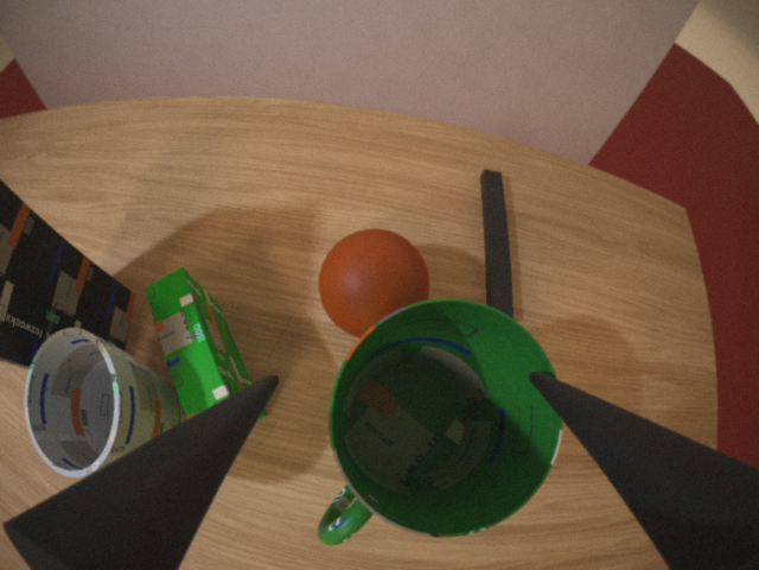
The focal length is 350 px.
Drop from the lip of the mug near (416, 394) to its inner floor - 12 centimeters
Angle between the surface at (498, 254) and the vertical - 90 deg
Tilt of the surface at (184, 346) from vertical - 90 deg
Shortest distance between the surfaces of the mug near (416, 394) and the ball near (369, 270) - 1 centimeter
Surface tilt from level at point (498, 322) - 90 deg
